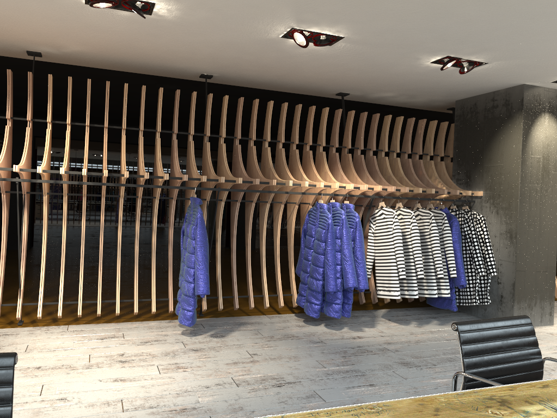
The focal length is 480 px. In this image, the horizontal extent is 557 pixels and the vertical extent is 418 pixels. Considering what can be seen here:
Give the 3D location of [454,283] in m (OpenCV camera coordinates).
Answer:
(2.03, 0.86, 5.60)

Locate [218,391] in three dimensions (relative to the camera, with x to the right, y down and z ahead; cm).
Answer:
(-42, 127, 339)

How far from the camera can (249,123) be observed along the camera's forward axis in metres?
10.2

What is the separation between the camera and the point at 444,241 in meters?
5.53

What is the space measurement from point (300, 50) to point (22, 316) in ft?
13.2

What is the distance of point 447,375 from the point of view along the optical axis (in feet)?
12.9

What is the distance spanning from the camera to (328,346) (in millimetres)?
4541

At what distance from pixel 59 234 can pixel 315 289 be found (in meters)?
8.16

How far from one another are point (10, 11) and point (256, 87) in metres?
3.00

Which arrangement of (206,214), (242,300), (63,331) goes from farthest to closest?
(242,300) → (206,214) → (63,331)

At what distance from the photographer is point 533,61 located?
4596 mm

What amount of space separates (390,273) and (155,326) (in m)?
2.57

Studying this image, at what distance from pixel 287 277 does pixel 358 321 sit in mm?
3041

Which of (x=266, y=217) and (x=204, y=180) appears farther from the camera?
(x=266, y=217)

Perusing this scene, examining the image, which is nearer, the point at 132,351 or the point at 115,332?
the point at 132,351

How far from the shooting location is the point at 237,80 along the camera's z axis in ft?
19.3

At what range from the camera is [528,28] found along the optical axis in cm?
376

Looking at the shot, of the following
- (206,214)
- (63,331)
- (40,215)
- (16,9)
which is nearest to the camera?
(16,9)

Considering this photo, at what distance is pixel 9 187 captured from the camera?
4.92 metres

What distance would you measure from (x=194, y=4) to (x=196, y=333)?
3.01m

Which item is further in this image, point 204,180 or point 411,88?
point 411,88

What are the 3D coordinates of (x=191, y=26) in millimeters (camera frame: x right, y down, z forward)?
(-735, -1535, 4048)

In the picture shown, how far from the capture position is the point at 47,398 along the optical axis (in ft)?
10.4
